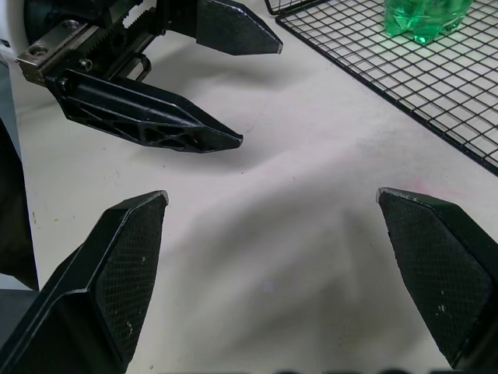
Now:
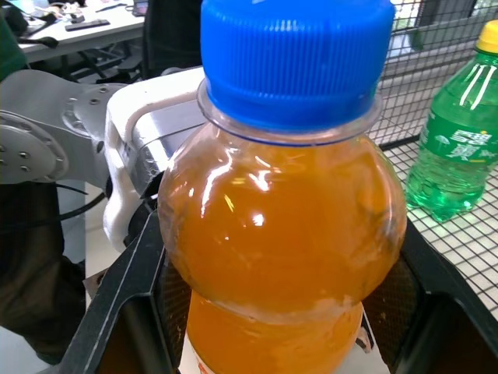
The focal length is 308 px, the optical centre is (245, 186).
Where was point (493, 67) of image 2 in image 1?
out of view
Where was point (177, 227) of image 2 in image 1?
out of view
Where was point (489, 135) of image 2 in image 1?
out of view
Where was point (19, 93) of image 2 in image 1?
out of view
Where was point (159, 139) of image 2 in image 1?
out of view
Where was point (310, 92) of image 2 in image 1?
out of view
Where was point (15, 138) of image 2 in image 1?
out of view
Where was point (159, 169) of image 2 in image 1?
out of view
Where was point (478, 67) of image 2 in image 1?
out of view
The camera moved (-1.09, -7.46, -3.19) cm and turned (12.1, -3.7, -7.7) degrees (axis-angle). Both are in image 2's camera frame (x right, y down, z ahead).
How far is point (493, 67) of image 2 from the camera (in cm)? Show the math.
In image 1: out of view, so can't triangulate
Depth by eye ≈ 21.2 cm
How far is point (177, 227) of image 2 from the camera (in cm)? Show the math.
In image 1: out of view, so can't triangulate
Depth by eye ≈ 6.3 cm
